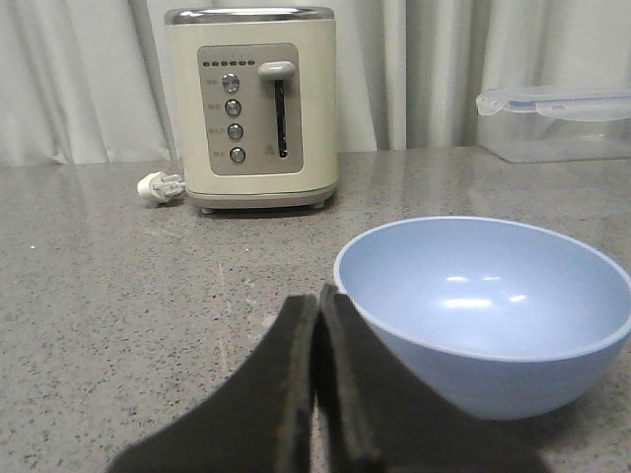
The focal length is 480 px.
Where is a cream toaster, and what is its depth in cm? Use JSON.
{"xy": [252, 69], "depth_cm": 40.2}
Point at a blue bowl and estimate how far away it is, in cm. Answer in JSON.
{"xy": [507, 314], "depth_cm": 27.7}
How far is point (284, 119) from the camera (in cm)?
41.8
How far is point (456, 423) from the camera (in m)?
0.065
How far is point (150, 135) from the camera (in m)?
0.678
